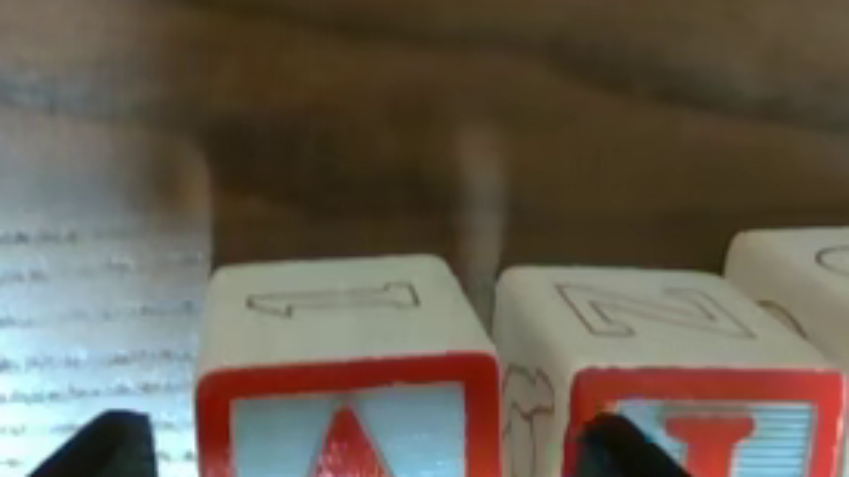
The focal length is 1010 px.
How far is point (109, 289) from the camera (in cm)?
12.2
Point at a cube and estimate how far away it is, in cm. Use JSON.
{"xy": [652, 345], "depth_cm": 10.2}
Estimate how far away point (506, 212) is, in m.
0.126
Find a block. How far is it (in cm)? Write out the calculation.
Pixel: (351, 360)
Edges: (198, 454), (498, 439)
Span in pixels = √((498 - 198)² + (454 - 439)²) = 300 px
True span ≈ 2.7 cm
Distance = focal length × true span / span in pixels = 1010 × 2.7 / 300 = 9.1 cm
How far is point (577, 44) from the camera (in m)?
0.123
